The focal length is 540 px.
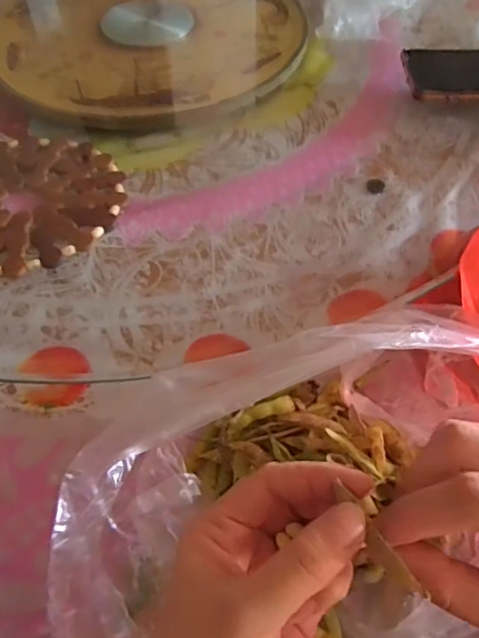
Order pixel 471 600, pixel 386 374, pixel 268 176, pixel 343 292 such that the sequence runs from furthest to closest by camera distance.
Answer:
pixel 268 176
pixel 343 292
pixel 386 374
pixel 471 600

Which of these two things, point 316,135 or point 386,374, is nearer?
point 386,374

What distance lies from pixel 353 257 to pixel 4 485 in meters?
0.28

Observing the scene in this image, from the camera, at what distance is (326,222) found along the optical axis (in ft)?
1.41

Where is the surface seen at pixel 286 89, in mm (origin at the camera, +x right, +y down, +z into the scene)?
(46, -222, 513)

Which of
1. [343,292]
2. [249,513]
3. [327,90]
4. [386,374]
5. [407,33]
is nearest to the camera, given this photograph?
[249,513]

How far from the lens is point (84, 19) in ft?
1.90

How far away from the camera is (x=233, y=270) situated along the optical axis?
40.6cm

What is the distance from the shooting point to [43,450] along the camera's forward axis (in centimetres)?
33.6

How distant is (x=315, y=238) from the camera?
0.42 meters

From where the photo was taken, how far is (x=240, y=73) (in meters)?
0.52

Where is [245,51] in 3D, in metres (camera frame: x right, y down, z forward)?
(0.007, -0.272, 0.539)

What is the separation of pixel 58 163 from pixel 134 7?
0.759 ft

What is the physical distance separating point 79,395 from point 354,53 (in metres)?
0.44

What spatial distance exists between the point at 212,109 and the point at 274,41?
124 millimetres

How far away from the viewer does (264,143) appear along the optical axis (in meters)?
0.47

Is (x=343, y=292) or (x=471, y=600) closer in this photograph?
(x=471, y=600)

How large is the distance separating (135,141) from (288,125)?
0.453 ft

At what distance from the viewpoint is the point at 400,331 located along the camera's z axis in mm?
264

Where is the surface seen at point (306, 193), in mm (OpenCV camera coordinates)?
(57, -106, 448)

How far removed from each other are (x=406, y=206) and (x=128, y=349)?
24.9 centimetres

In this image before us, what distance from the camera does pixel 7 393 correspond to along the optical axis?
35.6 centimetres

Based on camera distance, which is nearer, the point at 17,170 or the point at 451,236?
the point at 451,236
